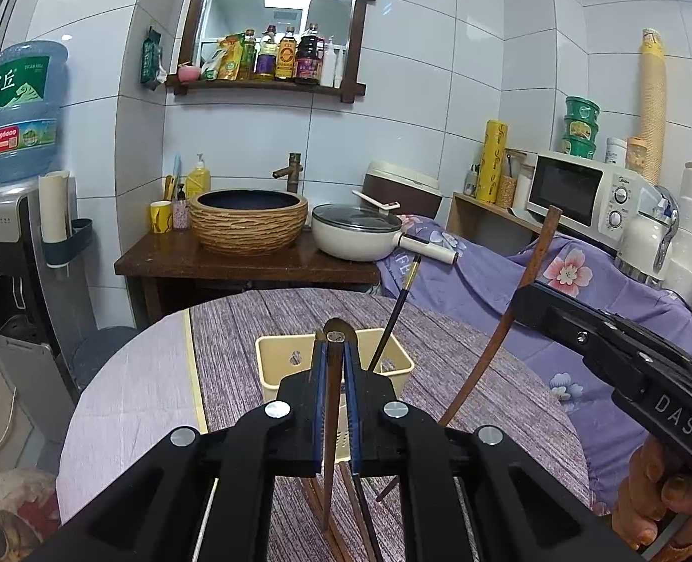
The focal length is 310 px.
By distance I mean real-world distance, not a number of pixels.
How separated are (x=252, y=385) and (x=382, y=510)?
254 millimetres

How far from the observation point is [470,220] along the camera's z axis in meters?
1.372

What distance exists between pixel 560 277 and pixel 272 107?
3.746ft

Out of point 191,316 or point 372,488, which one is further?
point 191,316

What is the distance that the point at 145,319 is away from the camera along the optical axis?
0.904 meters

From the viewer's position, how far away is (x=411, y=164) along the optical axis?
4.064 feet

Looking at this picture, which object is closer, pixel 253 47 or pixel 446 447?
pixel 446 447

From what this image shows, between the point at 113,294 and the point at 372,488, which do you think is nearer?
the point at 372,488

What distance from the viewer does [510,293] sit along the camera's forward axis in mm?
811

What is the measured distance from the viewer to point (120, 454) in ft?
0.831

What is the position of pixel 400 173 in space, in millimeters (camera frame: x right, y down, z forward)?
(194, -378, 1033)

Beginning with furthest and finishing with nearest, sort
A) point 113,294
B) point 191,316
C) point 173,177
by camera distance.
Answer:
1. point 173,177
2. point 113,294
3. point 191,316

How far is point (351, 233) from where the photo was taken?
0.841 m

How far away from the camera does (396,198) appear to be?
103.0 centimetres

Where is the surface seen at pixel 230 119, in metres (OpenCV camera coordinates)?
(-0.436, -0.614, 1.000)

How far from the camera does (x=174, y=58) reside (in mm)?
813

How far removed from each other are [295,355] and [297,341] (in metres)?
0.017

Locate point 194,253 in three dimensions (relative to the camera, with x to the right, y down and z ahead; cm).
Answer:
(-45.0, -8.1, 83.8)

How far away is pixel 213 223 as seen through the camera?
0.774 meters

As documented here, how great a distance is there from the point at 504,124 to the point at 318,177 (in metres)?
0.821

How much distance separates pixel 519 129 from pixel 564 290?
31.93 inches

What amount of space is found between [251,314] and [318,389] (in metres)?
0.518

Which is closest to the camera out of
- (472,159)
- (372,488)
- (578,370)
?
(372,488)
